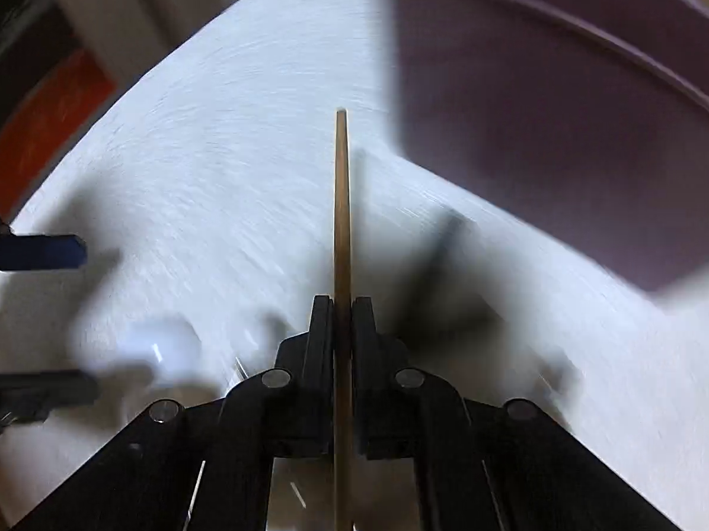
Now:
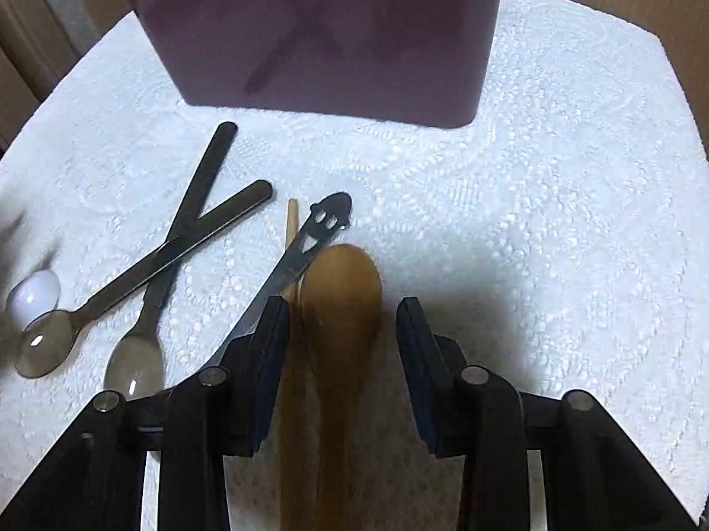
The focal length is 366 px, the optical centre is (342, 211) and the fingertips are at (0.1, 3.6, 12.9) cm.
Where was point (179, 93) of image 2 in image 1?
[388, 134]
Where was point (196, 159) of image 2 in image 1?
[407, 245]
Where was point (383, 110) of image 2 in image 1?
[621, 260]
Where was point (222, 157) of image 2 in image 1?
[446, 262]
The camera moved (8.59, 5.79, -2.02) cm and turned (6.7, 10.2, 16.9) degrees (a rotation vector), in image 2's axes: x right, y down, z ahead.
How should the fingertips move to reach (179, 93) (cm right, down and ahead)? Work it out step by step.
In image 1: (388, 134)
Lens distortion: too large to triangulate
Estimated depth ≈ 20.4 cm
Right of the camera ≈ -10.2 cm
Down from the camera ≈ -7.4 cm
Offset = (right, down, depth) − fingertips = (-10.2, -7.4, 20.4) − (0.1, 3.6, 12.9) = (-10.3, -11.0, 7.5) cm
Would closing now pinch that exact spot? no
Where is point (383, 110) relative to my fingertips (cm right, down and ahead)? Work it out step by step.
In image 1: (621, 260)
Lens distortion: too large to triangulate
Estimated depth ≈ 17.3 cm
Right of the camera = (x − centre x) × depth ÷ focal length = (383 − 342) × 17.3 ÷ 366 = 1.9 cm
Down from the camera = (y − centre y) × depth ÷ focal length = (110 − 211) × 17.3 ÷ 366 = -4.8 cm
Offset = (right, down, depth) − fingertips = (1.9, -4.8, 17.3) − (0.1, 3.6, 12.9) = (1.8, -8.4, 4.4) cm
Would closing now pinch that exact spot? no
